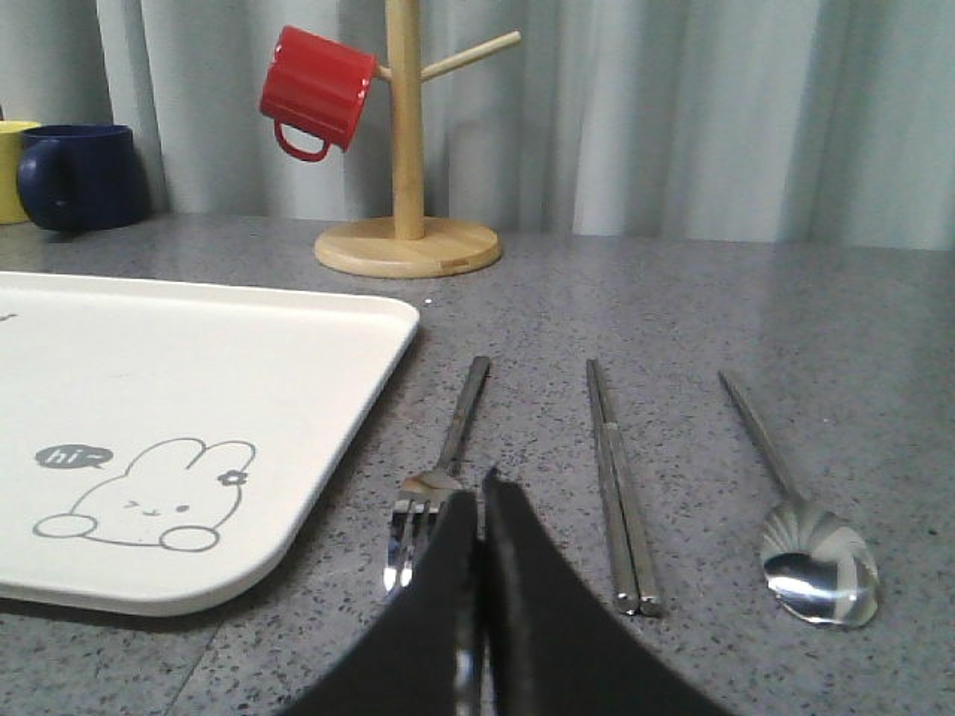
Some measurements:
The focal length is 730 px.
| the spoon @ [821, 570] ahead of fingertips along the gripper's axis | 10.2 cm |
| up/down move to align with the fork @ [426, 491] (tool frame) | down 7.2 cm |
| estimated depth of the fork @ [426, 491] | 26.3 cm |
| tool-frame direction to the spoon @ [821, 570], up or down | down |
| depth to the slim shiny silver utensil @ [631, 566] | 24.8 cm |
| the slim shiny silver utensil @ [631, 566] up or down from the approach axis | down |
